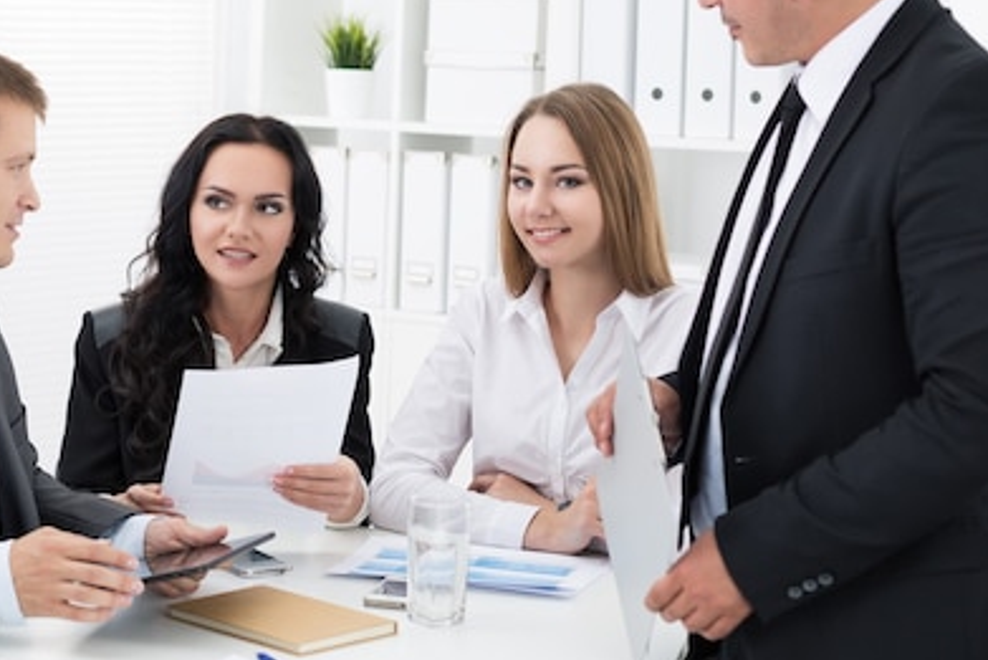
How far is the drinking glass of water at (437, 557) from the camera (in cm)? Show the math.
Endpoints: (438, 491), (436, 626)
Real size ≈ 16.9 cm
Apparent size = √((438 − 436)² + (626 − 491)²) = 135 px
Focal length ≈ 1820 px
Distance = focal length × real size ÷ apparent size = 1820 × 16.9 ÷ 135 = 227.8 cm
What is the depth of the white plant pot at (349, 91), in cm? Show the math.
Endpoints: (348, 68), (348, 120)
Real size ≈ 12.8 cm
Apparent size = 120 − 68 = 52 px
Distance = focal length × real size ÷ apparent size = 1820 × 12.8 ÷ 52 = 448.0 cm
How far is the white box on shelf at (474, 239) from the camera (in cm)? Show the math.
Endpoints: (460, 154), (455, 305)
Real size ≈ 35.3 cm
Apparent size = √((460 − 455)² + (305 − 154)²) = 151 px
Distance = focal length × real size ÷ apparent size = 1820 × 35.3 ÷ 151 = 425.5 cm
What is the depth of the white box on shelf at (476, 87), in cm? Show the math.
Endpoints: (425, 76), (540, 90)
Real size ≈ 27.4 cm
Apparent size = √((540 − 425)² + (90 − 76)²) = 116 px
Distance = focal length × real size ÷ apparent size = 1820 × 27.4 ÷ 116 = 429.9 cm
